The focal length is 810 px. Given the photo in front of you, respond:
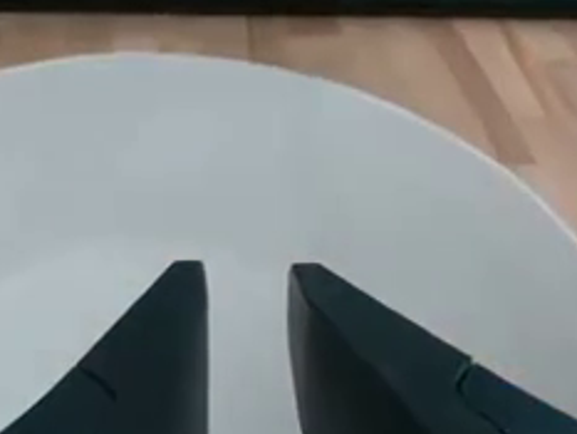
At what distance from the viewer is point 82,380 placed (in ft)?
0.232

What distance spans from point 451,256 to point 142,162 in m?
0.083

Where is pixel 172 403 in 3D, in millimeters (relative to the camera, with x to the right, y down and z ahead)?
(-10, 16, 69)

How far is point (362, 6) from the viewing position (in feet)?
2.140

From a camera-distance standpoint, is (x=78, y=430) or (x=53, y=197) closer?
(x=78, y=430)

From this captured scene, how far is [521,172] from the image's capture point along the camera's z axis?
491mm

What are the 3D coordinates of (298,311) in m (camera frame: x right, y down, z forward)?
(0.001, 0.012, 0.105)

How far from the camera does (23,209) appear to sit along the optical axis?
200mm

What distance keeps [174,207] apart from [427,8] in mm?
491

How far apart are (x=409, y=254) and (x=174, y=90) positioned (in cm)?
7.3

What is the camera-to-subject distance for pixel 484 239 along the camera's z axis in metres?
0.193

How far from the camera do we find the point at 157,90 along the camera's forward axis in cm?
20.9

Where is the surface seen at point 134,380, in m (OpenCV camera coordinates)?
(-0.014, 0.014, 0.071)

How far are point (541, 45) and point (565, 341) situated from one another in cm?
50.5

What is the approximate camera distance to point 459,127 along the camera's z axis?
0.527 metres

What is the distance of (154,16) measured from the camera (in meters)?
0.630

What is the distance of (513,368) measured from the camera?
18.0 cm

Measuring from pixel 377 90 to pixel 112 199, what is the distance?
371 mm

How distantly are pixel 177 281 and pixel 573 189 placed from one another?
0.422 metres
